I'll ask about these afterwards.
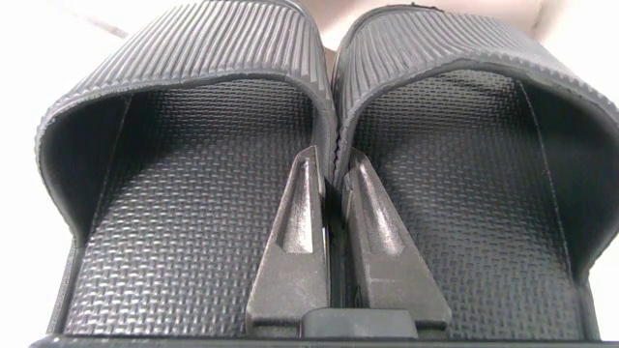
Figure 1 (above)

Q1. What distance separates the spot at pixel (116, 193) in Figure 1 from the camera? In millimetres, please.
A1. around 150 millimetres

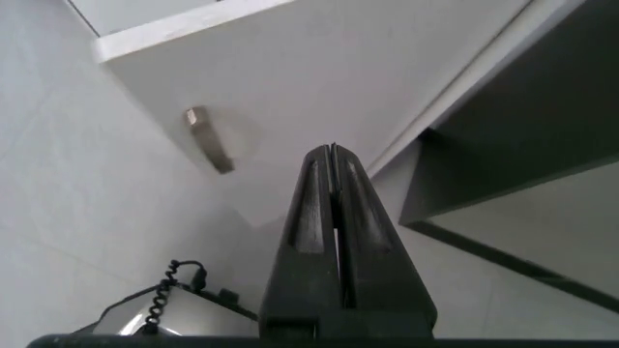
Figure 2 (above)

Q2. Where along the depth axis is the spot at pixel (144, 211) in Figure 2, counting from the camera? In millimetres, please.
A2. around 949 millimetres

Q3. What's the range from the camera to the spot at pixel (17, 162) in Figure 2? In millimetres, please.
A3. around 970 millimetres

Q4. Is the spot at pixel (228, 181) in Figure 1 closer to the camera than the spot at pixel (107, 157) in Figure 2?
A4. yes

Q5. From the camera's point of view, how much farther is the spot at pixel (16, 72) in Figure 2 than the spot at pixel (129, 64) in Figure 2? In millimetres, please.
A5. around 845 millimetres

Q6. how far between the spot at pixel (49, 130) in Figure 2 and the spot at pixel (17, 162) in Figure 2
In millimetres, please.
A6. around 132 millimetres

